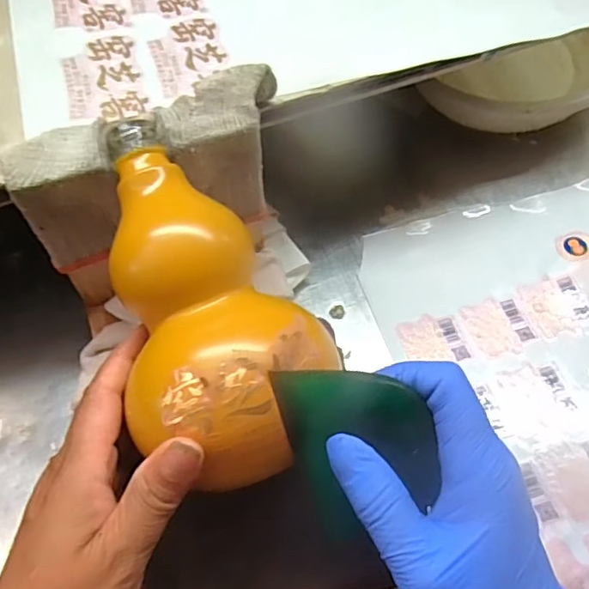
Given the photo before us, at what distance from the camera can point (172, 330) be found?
261mm

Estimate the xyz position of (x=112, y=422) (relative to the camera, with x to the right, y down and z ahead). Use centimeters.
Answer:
(-8.1, 5.7, 25.2)

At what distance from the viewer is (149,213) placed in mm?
268

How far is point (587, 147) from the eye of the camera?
1.538 feet

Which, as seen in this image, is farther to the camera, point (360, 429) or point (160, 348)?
point (160, 348)

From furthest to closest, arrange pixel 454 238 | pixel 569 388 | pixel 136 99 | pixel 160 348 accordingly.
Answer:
1. pixel 454 238
2. pixel 569 388
3. pixel 136 99
4. pixel 160 348

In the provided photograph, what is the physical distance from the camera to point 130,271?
0.855ft

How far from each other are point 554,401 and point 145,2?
370 mm

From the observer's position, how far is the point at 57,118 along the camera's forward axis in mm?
317

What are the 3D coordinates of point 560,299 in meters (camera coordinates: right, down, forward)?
(0.191, 0.003, 0.406)

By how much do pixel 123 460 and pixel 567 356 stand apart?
29.6 centimetres

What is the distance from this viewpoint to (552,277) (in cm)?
41.3

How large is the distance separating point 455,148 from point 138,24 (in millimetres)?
267

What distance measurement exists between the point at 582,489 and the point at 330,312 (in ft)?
0.633

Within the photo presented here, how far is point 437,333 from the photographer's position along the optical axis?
0.398 m

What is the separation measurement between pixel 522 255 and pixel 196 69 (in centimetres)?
26.8

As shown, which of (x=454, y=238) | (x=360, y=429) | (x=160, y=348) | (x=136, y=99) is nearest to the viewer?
(x=360, y=429)

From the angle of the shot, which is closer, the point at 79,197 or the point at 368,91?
the point at 79,197

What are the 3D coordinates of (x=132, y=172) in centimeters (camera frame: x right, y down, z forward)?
(-7.8, -5.9, 27.3)

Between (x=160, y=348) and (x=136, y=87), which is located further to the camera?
(x=136, y=87)

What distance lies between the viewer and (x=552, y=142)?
1.537ft

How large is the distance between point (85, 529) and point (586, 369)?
0.322 m

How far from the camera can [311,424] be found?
0.769 ft
